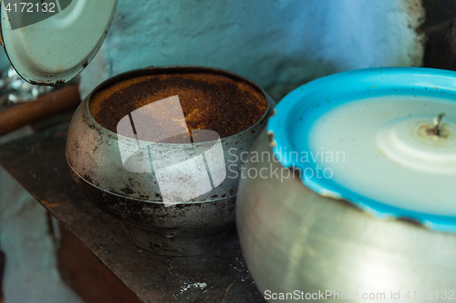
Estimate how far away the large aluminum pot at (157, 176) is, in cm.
103.1
